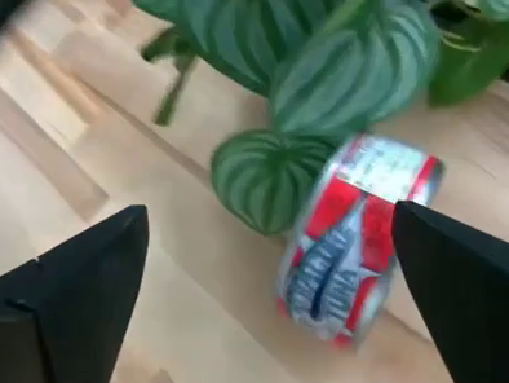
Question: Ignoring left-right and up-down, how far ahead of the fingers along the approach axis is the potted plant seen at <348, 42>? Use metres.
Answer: 0.062 metres

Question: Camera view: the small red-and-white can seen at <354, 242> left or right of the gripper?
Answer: Right

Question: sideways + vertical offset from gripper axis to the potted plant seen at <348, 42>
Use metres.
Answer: 0.028 metres right, 0.042 metres up

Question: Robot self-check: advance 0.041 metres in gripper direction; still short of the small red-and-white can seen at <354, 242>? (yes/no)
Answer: No

